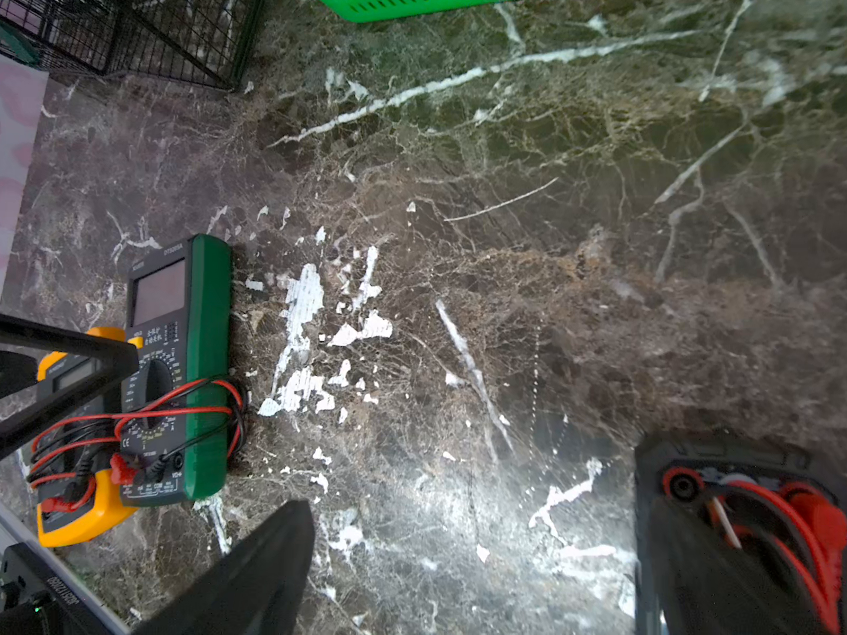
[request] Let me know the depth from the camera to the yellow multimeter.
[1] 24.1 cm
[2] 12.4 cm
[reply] 1
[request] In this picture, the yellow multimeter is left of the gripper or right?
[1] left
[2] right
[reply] 1
